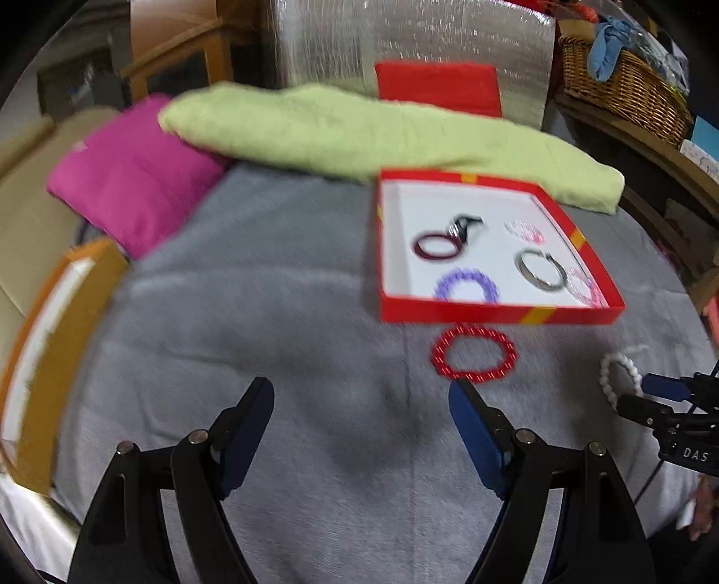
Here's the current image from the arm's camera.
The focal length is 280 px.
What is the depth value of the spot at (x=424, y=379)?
approx. 7.6 inches
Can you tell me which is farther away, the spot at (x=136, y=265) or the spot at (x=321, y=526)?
the spot at (x=136, y=265)
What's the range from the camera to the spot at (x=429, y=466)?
approx. 6.0 inches
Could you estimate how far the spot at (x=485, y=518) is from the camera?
approx. 4.9 inches
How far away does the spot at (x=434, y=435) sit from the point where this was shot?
approx. 6.5 inches
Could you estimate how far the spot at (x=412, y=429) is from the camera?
approx. 6.7 inches
